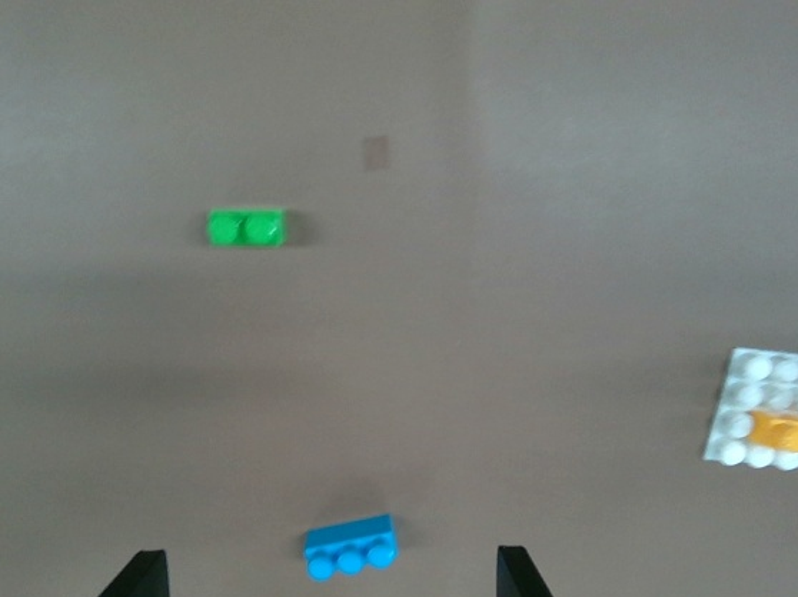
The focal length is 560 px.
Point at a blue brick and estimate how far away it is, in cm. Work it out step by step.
Pixel: (351, 546)
Opposite edges: (304, 558), (396, 538)
Size in the image = √((396 - 304)² + (558 - 538)²) = 94 px
Real size ≈ 9.8 cm
Depth = focal length × real size / size in the image = 560 × 9.8 / 94 = 58.4 cm
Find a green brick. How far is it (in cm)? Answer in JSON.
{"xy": [246, 226], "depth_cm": 48.2}
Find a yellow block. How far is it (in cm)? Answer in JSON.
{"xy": [787, 429], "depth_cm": 54.3}
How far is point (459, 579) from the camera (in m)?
0.636
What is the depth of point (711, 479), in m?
0.611
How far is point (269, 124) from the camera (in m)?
0.506
